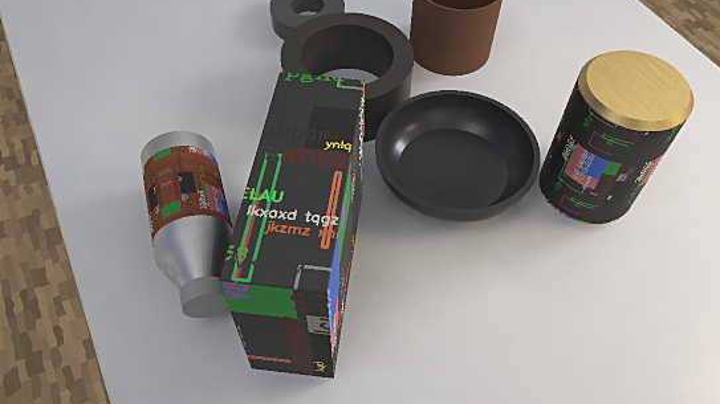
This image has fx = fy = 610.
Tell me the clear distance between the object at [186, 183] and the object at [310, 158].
18 mm

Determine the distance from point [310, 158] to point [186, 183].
114 mm

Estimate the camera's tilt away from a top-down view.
37°

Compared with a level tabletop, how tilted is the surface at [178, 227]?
11°

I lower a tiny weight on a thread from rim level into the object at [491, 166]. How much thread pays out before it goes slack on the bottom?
25 mm

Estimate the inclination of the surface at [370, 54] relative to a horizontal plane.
90°

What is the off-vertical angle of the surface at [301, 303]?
0°

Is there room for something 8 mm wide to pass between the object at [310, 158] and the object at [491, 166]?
yes

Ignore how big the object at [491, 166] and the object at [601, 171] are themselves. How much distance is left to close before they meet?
6 mm

